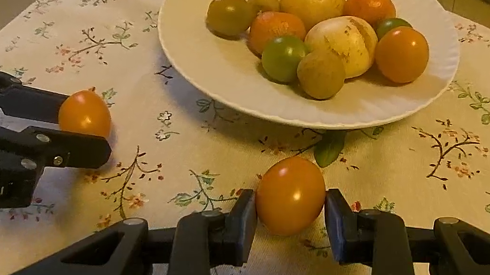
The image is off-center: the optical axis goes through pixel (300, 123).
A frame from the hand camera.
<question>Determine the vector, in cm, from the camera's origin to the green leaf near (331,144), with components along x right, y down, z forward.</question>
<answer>(2.5, 1.7, 21.4)</answer>
